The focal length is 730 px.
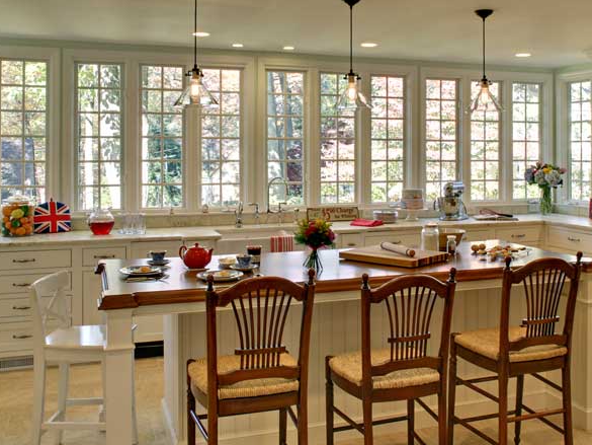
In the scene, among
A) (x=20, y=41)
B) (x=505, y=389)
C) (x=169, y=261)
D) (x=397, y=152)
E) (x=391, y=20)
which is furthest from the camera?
(x=397, y=152)

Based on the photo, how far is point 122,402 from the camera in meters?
3.21

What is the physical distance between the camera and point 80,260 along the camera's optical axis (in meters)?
5.65

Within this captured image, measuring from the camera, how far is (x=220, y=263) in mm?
3877

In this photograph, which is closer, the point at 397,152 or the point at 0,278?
the point at 0,278

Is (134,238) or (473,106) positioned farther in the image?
(134,238)

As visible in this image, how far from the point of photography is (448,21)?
513 cm

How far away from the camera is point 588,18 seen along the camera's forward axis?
4.88 m

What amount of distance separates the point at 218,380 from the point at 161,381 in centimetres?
247

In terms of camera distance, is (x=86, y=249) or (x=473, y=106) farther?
(x=86, y=249)

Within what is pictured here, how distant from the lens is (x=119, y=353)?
3196mm

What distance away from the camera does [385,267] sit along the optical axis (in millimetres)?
3776

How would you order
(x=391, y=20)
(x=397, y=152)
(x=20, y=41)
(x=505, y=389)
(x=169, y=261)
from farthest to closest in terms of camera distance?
(x=397, y=152), (x=20, y=41), (x=391, y=20), (x=169, y=261), (x=505, y=389)

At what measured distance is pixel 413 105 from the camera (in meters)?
7.14

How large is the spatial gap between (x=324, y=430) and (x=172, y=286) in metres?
1.23

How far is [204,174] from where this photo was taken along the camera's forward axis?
6575 millimetres

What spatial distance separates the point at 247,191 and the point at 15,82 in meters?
2.10

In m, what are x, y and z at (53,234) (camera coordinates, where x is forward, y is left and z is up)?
(5.95, 1.95, -0.10)

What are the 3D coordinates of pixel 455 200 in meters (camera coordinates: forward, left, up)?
(7.05, -1.56, 0.22)

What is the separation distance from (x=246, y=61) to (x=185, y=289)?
3754 mm

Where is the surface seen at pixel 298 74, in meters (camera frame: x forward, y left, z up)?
(6.79, -0.02, 1.36)

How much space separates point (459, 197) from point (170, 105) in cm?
288

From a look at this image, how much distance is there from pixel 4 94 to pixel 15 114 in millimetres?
170
